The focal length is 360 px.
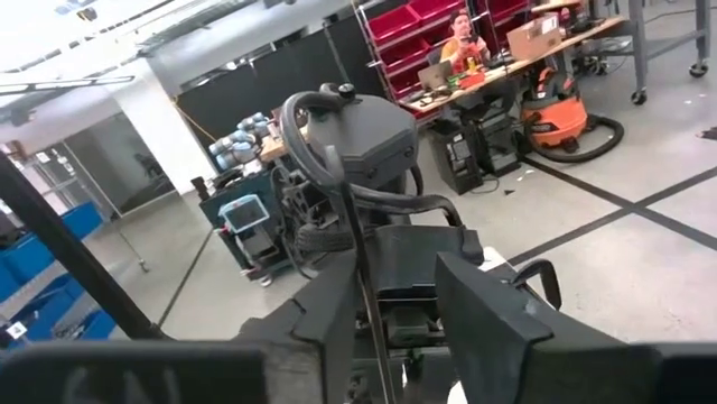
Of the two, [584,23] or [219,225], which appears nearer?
[219,225]

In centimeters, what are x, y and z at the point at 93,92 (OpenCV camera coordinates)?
(-354.6, -148.6, 476.8)

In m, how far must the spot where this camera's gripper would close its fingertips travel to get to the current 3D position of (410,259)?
0.081

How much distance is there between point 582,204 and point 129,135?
17.805ft

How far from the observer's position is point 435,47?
4208 mm

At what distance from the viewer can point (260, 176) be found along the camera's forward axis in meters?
2.698

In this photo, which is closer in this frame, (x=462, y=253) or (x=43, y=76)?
(x=462, y=253)

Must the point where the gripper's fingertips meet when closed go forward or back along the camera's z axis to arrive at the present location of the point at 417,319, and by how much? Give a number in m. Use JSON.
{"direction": "forward", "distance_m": 0.101}

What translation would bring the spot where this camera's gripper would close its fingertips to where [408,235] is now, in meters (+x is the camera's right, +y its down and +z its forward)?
(0.015, -0.002, 0.080)

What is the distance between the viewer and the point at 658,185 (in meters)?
2.165

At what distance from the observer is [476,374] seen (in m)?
0.078

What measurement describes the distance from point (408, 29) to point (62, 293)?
14.826ft

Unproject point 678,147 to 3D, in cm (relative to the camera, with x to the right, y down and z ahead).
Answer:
(213.3, -38.0, 239.7)

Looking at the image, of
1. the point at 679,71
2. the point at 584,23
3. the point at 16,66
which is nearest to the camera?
the point at 584,23

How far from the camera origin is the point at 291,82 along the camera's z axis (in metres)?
4.604

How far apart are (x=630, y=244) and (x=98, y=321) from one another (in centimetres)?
421.5

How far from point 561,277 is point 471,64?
6.449 feet

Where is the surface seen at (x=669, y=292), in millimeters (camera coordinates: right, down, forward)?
(1354, 384, 1566)

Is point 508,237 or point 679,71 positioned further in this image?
point 679,71

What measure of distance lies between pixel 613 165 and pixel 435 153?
1.335 metres

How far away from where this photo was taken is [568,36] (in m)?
2.977

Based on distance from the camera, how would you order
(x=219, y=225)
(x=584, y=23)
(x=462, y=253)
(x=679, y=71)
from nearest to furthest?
(x=462, y=253) < (x=219, y=225) < (x=584, y=23) < (x=679, y=71)

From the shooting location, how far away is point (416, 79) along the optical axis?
4329 millimetres

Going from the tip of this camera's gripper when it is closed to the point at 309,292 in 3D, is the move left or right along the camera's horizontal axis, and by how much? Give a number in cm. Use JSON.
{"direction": "left", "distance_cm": 2.1}

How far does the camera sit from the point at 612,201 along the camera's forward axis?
7.309 feet

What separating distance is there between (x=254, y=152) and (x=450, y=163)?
157.6 centimetres

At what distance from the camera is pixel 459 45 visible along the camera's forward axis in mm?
3110
